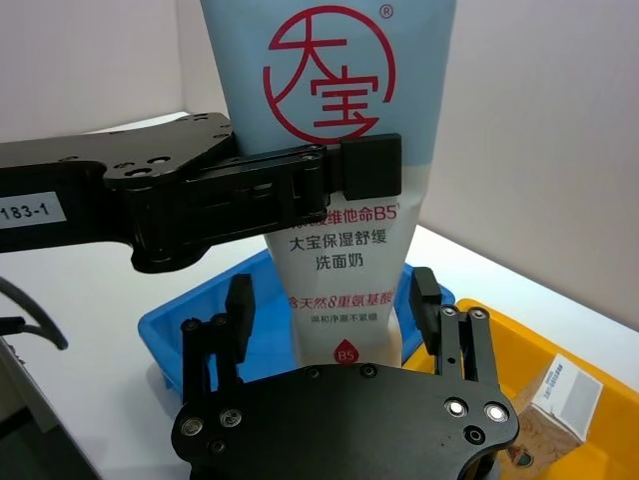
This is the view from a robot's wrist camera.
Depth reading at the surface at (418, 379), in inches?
Approximately 4.6 in

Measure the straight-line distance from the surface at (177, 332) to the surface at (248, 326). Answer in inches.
Approximately 8.2 in

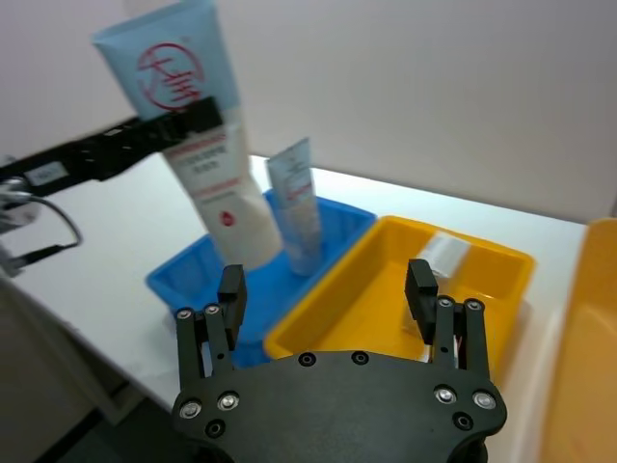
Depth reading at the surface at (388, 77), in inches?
Approximately 22.0 in

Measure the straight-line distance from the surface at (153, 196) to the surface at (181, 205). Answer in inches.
Approximately 3.0 in

